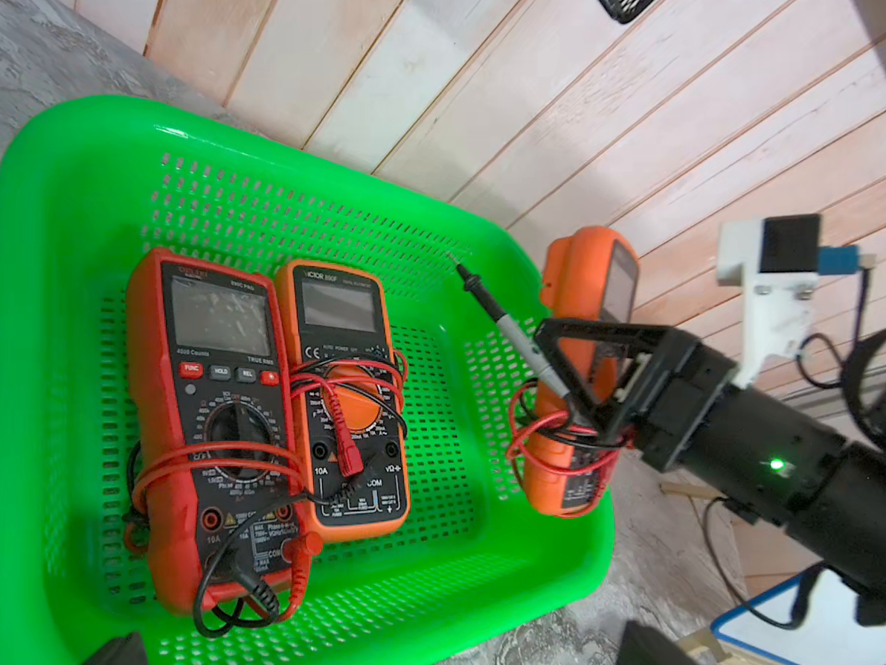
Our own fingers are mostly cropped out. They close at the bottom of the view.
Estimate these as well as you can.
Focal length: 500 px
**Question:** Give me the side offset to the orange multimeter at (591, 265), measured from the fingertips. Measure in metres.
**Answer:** 0.131 metres right

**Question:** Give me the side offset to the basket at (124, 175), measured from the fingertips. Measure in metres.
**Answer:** 0.131 metres left

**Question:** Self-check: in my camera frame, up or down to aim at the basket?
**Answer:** up

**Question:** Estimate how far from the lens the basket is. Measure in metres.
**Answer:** around 0.255 metres

